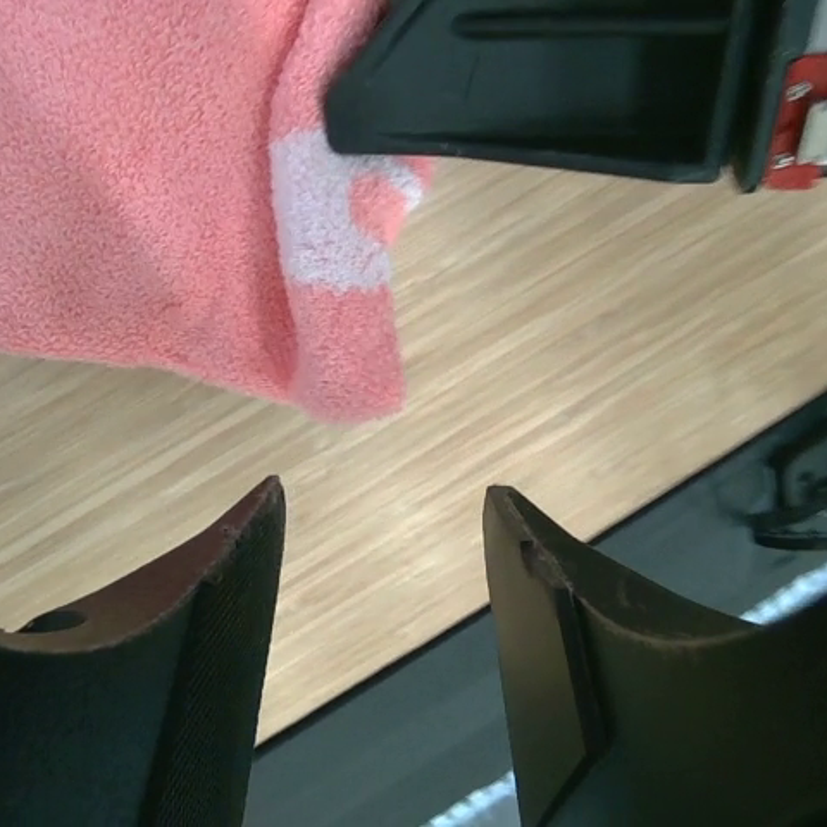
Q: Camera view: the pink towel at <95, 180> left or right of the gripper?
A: It's left for the pink towel at <95, 180>.
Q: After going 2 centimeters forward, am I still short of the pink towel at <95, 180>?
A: Yes.
